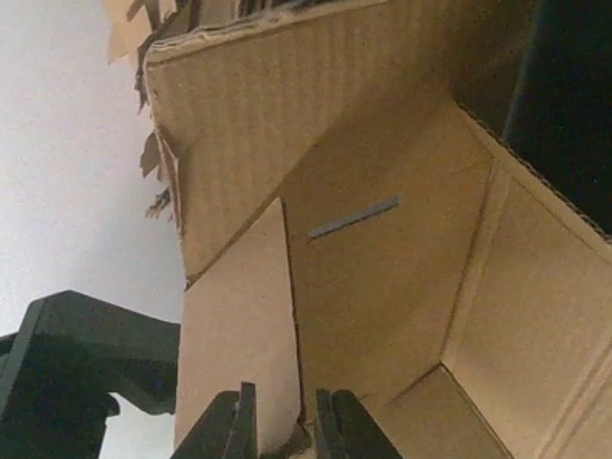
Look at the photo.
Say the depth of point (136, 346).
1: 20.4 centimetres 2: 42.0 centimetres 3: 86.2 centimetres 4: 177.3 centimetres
1

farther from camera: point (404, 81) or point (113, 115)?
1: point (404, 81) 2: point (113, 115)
2

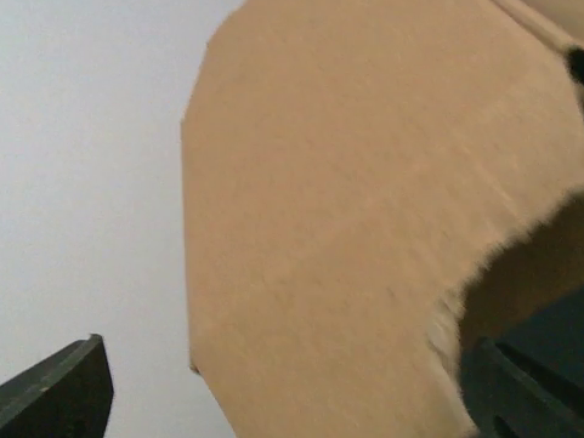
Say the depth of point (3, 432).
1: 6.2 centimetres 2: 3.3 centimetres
1

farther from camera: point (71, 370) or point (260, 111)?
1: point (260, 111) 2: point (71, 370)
1

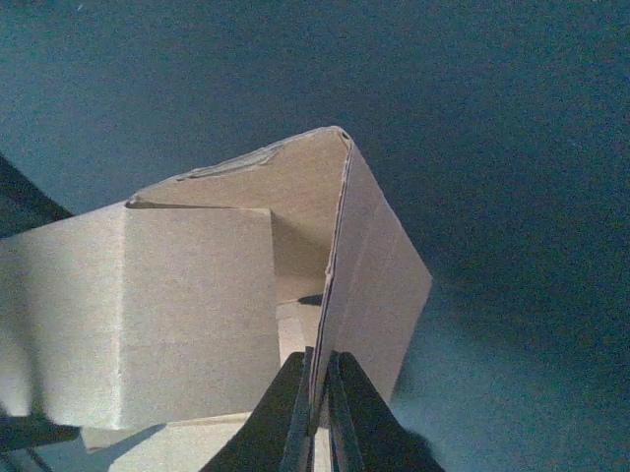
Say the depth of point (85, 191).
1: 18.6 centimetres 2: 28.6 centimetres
2

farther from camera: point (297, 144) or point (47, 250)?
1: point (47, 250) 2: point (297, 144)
1

